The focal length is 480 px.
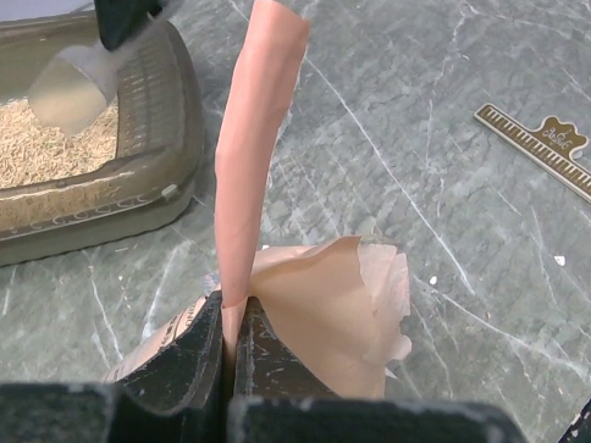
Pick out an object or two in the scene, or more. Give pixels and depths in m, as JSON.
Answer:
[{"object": "tray", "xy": [169, 177], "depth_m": 0.378}, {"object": "scoop", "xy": [71, 89], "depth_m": 0.403}, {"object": "orange-pink pouch", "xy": [321, 306], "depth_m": 0.151}]

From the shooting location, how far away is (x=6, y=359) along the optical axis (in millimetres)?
361

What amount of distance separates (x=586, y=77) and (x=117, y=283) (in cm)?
52.2

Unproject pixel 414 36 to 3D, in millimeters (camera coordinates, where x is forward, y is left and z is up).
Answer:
(584, -139, 217)

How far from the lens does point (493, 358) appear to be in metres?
0.361

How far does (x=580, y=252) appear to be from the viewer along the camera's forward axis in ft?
1.354

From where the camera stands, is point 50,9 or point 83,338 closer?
point 83,338

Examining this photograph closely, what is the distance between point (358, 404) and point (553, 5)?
0.706m

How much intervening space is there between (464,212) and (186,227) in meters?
0.250

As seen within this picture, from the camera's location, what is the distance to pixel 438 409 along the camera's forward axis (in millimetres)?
34

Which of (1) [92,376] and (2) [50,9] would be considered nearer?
(1) [92,376]

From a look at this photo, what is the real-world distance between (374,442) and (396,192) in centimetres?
43.0

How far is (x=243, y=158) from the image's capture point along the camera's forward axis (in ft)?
0.334

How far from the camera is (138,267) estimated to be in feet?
1.341

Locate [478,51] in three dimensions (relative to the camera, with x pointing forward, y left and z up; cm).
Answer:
(56.4, -20.5, 19.1)

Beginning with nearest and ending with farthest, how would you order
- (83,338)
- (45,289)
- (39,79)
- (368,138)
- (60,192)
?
1. (60,192)
2. (83,338)
3. (45,289)
4. (39,79)
5. (368,138)

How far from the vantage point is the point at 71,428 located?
3.1cm

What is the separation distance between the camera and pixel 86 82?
0.392 m
